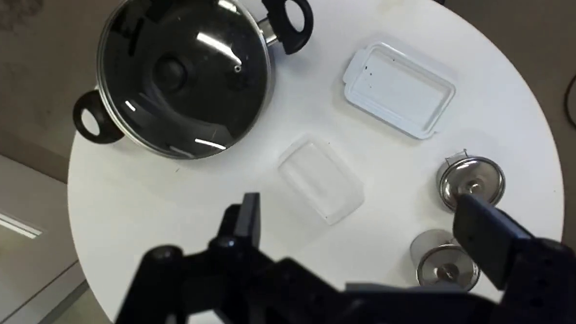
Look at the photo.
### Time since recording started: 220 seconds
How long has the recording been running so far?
The recording has been running for 220 seconds.

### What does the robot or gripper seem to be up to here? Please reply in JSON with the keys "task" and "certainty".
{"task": "possibly handling or arranging containers and cookware on a table", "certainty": "low"}

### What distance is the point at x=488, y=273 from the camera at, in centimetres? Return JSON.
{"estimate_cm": 13.4}

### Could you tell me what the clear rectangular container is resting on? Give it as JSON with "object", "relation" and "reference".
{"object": "clear rectangular container", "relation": "on", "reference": "white round table"}

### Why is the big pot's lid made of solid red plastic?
It isn't red plastic; the big pot has a see-through glass lid with a dark knob.

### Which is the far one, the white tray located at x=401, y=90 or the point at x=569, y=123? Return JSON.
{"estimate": "point at x=569, y=123"}

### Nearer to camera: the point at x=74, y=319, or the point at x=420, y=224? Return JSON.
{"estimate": "point at x=420, y=224"}

